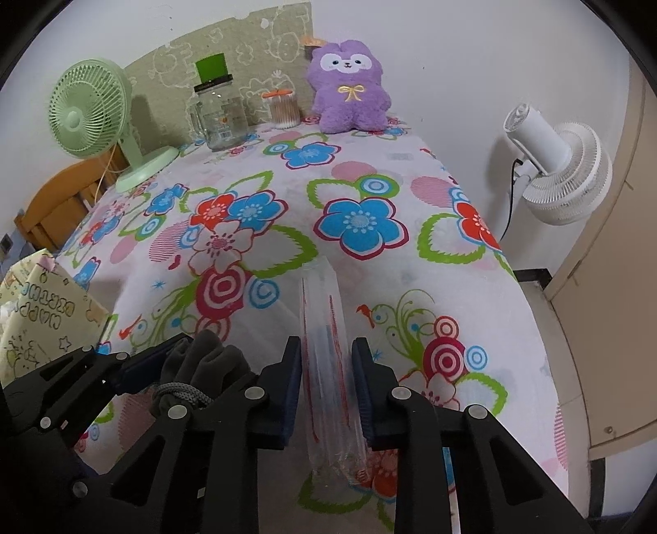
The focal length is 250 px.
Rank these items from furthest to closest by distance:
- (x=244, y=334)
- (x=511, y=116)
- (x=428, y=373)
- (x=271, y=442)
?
(x=511, y=116) → (x=244, y=334) → (x=428, y=373) → (x=271, y=442)

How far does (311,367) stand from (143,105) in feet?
2.295

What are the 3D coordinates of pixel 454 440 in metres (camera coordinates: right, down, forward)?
(0.041, 0.051, 0.062)

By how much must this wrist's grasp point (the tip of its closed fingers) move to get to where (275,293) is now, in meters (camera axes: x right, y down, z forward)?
(-0.037, -0.028, 0.048)

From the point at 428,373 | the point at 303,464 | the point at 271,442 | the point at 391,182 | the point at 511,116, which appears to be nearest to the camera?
the point at 271,442

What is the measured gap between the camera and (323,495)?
0.095 meters

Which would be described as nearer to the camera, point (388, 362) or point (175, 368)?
point (175, 368)

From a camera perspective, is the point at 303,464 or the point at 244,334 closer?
the point at 303,464

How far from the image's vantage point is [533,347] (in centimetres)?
12.7

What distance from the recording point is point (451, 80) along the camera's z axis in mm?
379

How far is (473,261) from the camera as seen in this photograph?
17.8 cm

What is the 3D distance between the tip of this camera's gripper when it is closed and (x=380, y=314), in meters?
0.048

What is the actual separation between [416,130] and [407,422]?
24.22 inches

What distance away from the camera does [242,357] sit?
0.122 m

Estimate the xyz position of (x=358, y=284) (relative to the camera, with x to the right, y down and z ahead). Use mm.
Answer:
(22, 2, 176)

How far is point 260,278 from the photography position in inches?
7.41

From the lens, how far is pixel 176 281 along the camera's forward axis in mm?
197

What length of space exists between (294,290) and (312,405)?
9.1cm

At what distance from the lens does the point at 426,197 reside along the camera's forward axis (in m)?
0.235

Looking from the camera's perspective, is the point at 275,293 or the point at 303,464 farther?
the point at 275,293

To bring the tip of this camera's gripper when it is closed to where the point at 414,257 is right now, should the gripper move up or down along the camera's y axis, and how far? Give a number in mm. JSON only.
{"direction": "up", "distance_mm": 55}

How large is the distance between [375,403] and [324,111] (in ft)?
1.418

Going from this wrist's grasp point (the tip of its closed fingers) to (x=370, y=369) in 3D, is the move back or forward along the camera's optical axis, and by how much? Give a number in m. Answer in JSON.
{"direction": "back", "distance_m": 0.036}

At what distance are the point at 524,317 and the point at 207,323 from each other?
0.762 feet

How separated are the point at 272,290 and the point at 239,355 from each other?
6.7 centimetres

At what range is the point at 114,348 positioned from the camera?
0.157m

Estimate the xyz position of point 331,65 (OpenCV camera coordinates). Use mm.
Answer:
(10, -373, 318)
